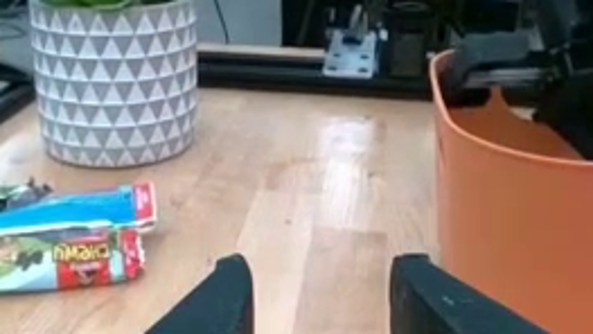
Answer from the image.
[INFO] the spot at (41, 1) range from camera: 52.8 centimeters
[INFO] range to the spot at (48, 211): 44.3 centimeters
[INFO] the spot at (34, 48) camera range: 54.8 centimeters
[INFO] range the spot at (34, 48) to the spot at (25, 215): 16.8 centimeters
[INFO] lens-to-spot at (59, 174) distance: 55.3 centimeters
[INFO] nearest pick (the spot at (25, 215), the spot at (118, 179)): the spot at (25, 215)
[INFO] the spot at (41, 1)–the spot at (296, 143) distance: 23.6 centimeters
